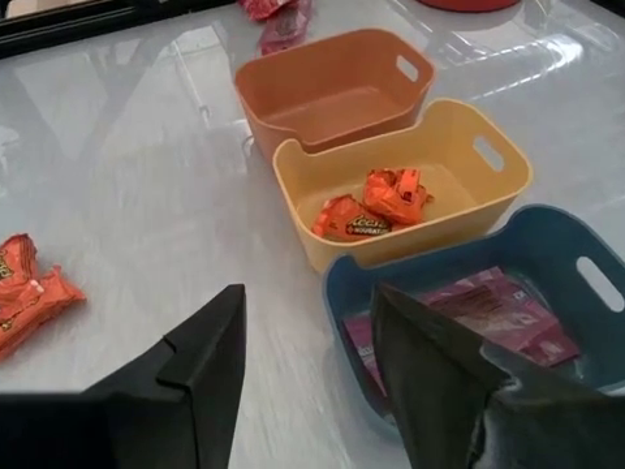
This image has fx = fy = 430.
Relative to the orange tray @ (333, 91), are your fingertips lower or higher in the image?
lower
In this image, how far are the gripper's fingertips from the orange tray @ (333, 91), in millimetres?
346 mm
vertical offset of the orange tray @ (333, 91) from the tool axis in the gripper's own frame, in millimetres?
up 40 mm
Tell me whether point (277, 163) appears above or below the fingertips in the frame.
above
